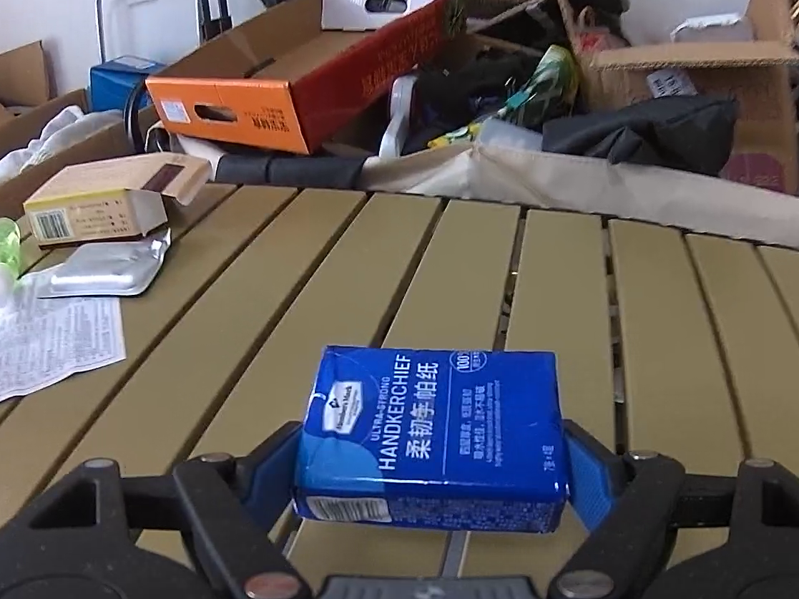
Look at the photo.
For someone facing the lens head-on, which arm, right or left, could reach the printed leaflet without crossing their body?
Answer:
right
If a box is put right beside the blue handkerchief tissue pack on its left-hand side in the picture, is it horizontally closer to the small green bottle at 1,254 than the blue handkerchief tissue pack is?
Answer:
yes
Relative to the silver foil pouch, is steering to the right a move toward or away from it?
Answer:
away from
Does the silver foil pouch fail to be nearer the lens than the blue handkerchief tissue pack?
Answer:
yes
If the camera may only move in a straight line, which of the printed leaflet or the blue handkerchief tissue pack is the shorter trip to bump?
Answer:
the blue handkerchief tissue pack
